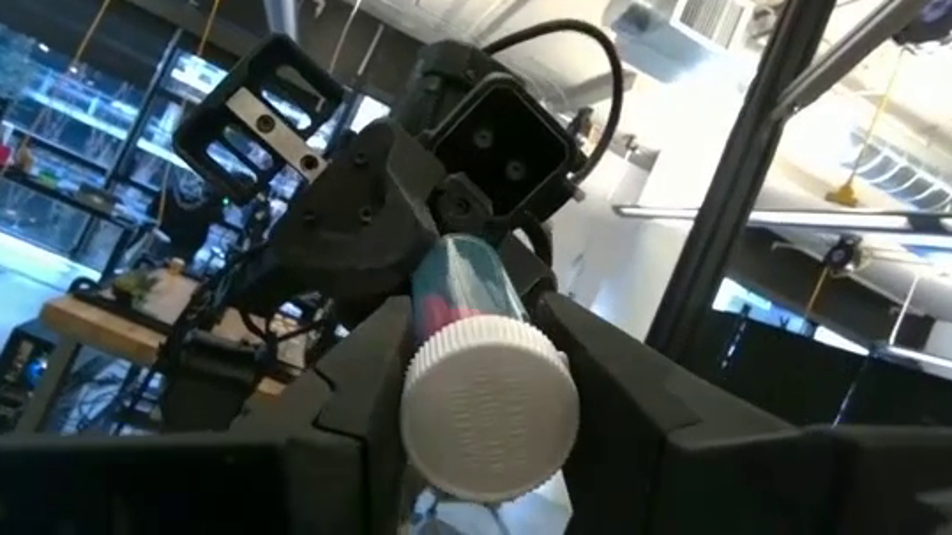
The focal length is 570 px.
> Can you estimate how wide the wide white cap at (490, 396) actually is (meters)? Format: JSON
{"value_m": 0.025}
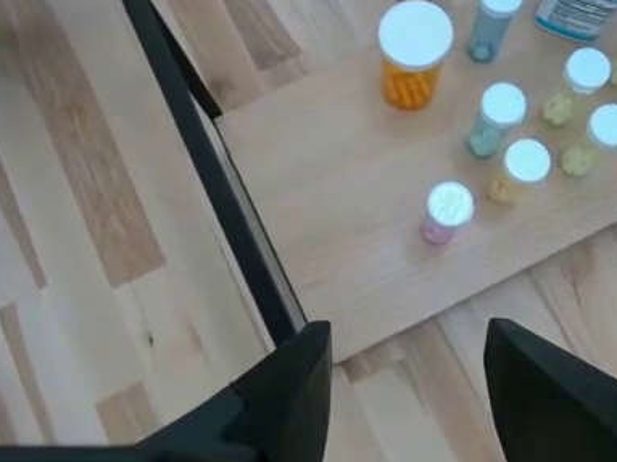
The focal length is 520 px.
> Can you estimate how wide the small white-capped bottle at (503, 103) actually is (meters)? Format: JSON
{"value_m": 0.023}
